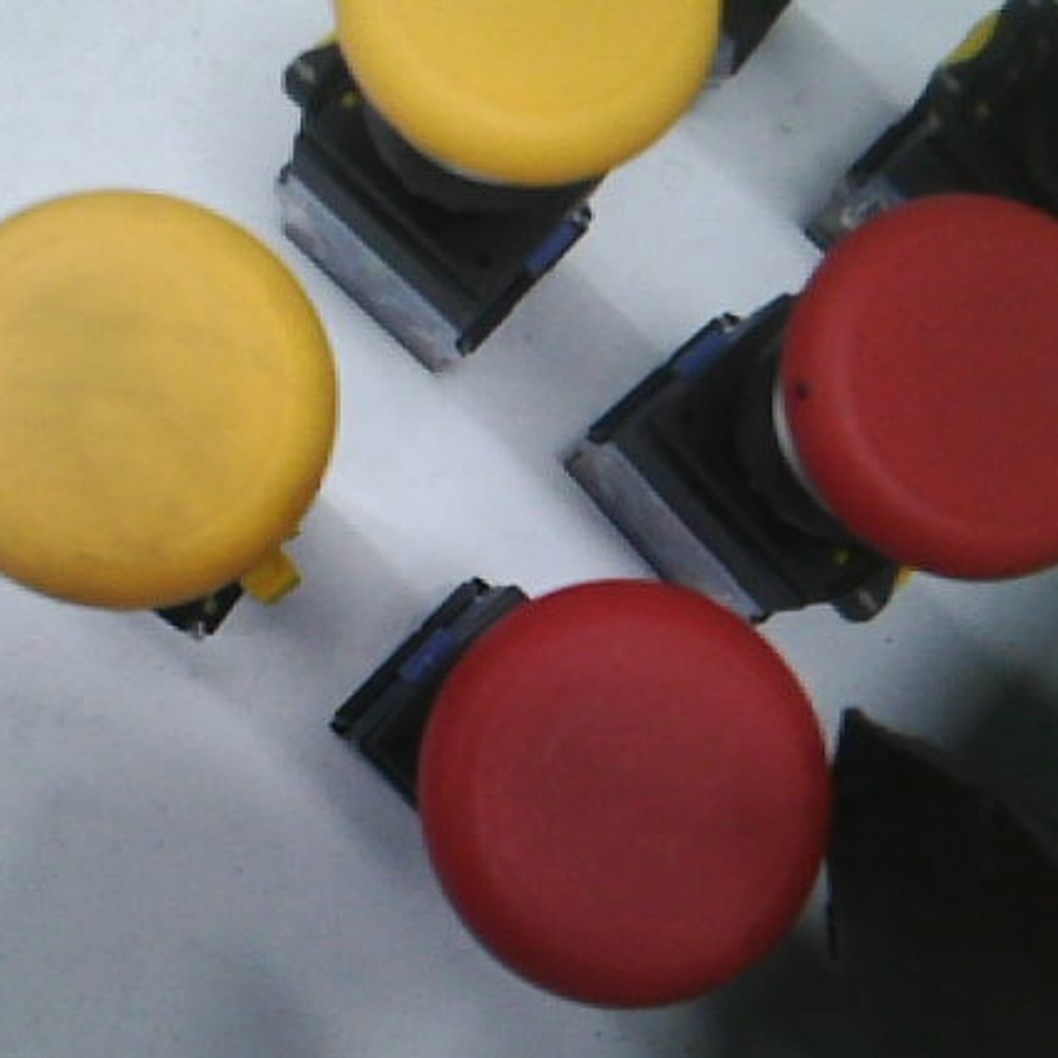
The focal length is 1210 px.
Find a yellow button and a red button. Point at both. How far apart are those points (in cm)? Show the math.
Yellow button: at (122, 371), depth ~ 10.6 cm
Red button: at (627, 795), depth ~ 10.8 cm
Difference across the image ~ 5.8 cm
Depth difference = 10.8 - 10.6 = 0.2 cm
Distance = sqrt(difference across the image**2 + depth difference**2) = sqrt(5.8**2 + 0.2**2) = 5.8 cm
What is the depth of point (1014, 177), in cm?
15.9
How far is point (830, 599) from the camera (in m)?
0.153
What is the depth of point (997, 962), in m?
0.088
